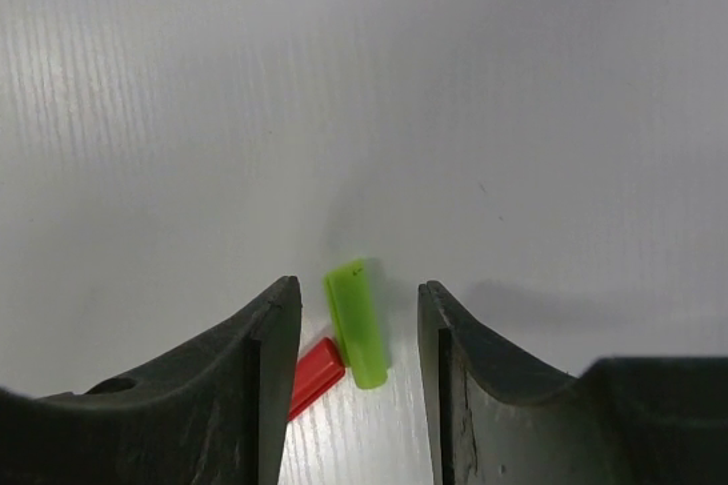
width of the green cap seen at 359,323?
1.5 cm
What's the 3D distance the red cap seen at 316,379 to the green cap seen at 359,323?
2.4 cm
Report the longest visible dimension of the green cap seen at 359,323.
4.1 cm
Compute the depth of the green cap seen at 359,323 in camera coordinates.
16.7 cm
